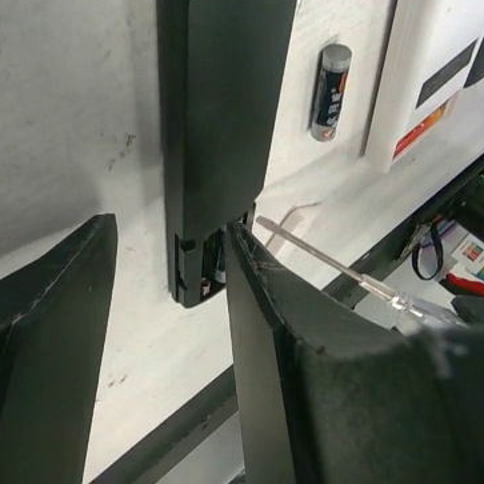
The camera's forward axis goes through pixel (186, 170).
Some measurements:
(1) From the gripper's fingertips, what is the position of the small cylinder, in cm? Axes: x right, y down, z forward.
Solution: (5.7, -4.5, 3.8)
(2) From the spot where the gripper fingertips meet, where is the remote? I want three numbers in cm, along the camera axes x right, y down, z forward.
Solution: (1.4, -4.2, -1.9)
